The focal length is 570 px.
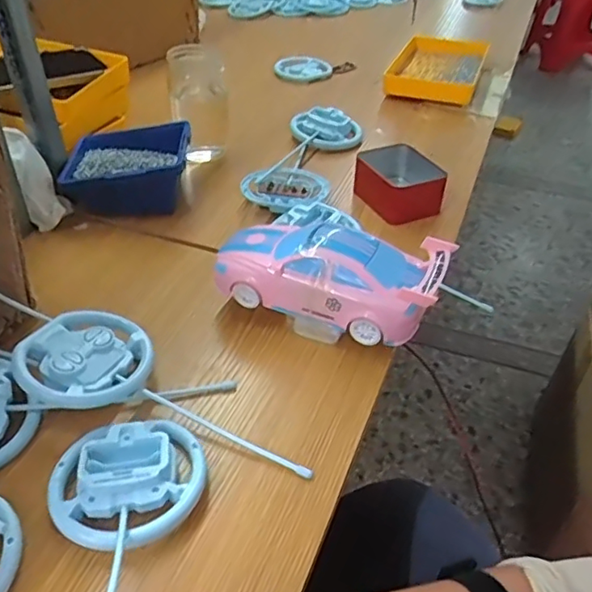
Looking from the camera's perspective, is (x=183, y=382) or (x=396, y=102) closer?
(x=183, y=382)

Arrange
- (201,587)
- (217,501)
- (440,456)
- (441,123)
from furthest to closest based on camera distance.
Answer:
(440,456) > (441,123) > (217,501) > (201,587)

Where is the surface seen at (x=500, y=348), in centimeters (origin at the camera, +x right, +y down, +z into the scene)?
(51.7, 13.2, 145.3)

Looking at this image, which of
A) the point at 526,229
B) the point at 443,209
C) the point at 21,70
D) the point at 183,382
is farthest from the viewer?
the point at 526,229

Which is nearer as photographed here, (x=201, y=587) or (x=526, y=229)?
(x=201, y=587)

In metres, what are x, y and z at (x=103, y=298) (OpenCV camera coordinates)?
(-0.199, 0.003, 0.593)

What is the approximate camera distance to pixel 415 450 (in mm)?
1276

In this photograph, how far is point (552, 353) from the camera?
1.429 m

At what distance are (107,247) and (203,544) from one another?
35.4cm

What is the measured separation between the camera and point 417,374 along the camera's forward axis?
1.416m

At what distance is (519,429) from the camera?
1298 mm

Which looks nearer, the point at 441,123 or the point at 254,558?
the point at 254,558

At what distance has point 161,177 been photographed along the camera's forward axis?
0.621 metres

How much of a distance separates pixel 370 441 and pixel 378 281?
0.917 meters

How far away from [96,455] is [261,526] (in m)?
0.124

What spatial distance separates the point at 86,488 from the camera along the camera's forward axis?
1.239ft

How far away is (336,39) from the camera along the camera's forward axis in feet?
3.969

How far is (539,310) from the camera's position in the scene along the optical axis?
1526 millimetres

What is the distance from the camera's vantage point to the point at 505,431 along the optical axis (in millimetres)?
1295

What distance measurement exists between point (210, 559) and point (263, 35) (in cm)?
115.8

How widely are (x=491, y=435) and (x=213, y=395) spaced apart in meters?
0.980

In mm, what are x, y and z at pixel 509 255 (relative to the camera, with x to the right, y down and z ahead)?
(622, -119, 1676)

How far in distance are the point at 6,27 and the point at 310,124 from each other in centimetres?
38.0
